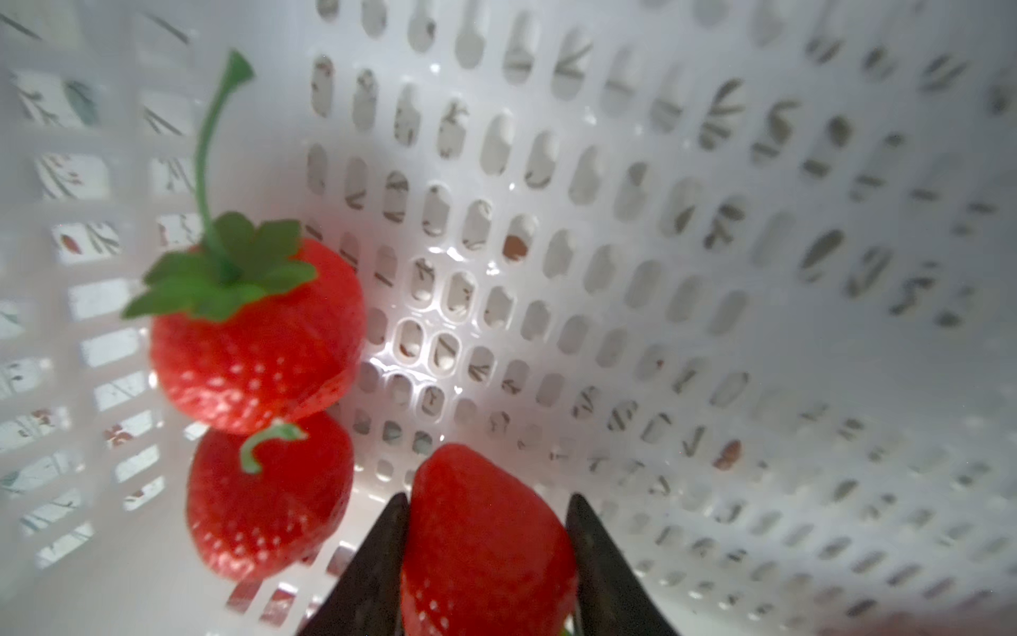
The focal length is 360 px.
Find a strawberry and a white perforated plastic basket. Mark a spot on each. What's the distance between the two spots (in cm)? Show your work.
Strawberry: at (464, 518), depth ~ 7.5 cm
White perforated plastic basket: at (669, 219), depth ~ 7.3 cm
Offset in the image plane ~ 7.2 cm
Depth offset = 7.5 - 7.3 = 0.2 cm
Straight-line distance = sqrt(offset in the image plane**2 + depth offset**2) = sqrt(7.2**2 + 0.2**2) = 7.2 cm
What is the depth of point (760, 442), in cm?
8.9
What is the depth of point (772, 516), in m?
0.10
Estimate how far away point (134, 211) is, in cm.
8.5
